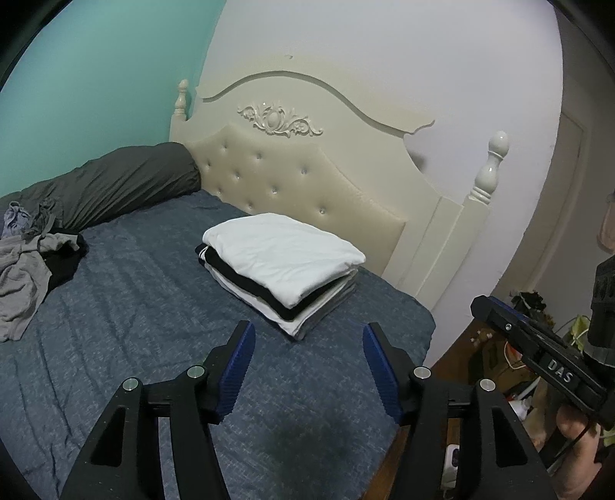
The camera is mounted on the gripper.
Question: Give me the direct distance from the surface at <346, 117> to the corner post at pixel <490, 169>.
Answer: 0.436 metres

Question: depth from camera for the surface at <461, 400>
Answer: It's 0.061 metres away.

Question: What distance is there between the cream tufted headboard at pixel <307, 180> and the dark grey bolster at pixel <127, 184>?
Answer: About 0.715 metres, straight-line.

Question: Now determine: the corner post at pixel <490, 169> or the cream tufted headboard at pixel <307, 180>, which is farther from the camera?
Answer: The farther one is the cream tufted headboard.

